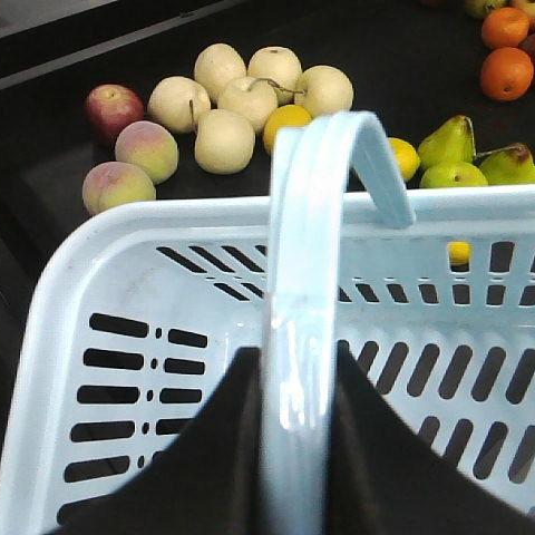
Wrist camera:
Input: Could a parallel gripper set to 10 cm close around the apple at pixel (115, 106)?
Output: yes
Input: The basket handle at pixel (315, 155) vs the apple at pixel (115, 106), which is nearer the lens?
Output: the basket handle
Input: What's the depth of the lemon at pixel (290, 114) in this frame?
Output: 71.5 cm
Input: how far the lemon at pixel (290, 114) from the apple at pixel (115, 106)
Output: 22.1 cm
